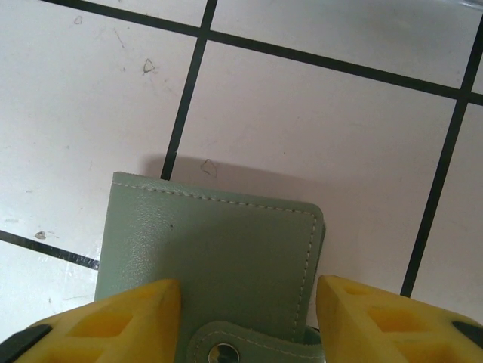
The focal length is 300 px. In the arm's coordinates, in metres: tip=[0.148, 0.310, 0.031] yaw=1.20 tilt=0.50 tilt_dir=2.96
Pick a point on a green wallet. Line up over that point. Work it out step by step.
Green wallet: pixel (242, 253)
Where the gripper would land: (247, 294)
Error right in the image ~ -0.002 m
Error up in the image ~ 0.012 m
Image right, in the arm's axes = (cos(yaw), sin(yaw)) = (cos(1.20), sin(1.20)) = (0.362, 0.932)
Image up, in the arm's axes = (-sin(yaw), cos(yaw)) = (-0.932, 0.362)
Move = error right * image right + error up * image up = -0.002 * (0.362, 0.932) + 0.012 * (-0.932, 0.362) = (-0.012, 0.002) m
Goal = tip + move = (0.148, 0.310) + (-0.012, 0.002) = (0.136, 0.312) m
Distance to move = sqrt((-0.012)**2 + 0.002**2) = 0.012 m
Lined up before moving (within 0.02 m)? 0.012 < 0.02, so yes
